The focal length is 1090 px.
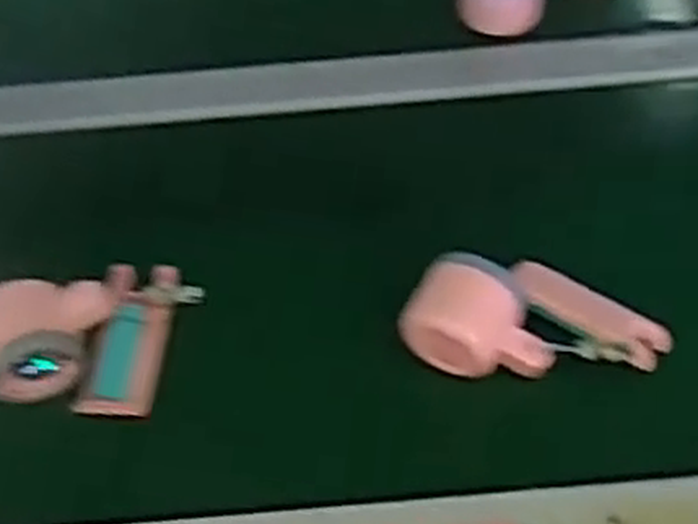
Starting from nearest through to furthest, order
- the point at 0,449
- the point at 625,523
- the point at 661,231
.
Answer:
the point at 625,523, the point at 661,231, the point at 0,449

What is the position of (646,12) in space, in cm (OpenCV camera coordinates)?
(23.9, -20.0, 86.0)

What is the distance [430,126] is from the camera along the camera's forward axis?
927mm

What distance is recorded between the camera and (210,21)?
136.9cm

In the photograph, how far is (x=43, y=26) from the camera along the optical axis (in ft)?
4.41

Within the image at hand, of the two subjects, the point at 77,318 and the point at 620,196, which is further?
the point at 620,196

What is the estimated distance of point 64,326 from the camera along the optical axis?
65.7 cm

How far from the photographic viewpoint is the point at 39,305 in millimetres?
657

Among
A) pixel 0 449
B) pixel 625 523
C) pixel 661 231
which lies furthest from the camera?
pixel 0 449

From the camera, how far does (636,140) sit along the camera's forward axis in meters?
0.86

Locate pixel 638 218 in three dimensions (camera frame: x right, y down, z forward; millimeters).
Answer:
(231, -34, 856)

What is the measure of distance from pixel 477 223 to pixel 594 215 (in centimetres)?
10.2

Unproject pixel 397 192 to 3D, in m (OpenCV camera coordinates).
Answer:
(0.043, -0.061, 0.959)

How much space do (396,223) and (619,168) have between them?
0.21 meters

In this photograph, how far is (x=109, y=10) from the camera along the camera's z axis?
1334mm

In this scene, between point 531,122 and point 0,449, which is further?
point 0,449

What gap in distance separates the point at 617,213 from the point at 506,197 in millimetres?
97

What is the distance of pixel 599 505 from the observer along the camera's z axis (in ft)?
2.00

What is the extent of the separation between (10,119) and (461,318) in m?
0.42

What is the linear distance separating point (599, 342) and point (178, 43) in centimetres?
89.4

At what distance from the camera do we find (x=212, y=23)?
4.492ft

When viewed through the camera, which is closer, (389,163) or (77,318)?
(77,318)

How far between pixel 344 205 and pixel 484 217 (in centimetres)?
14.1
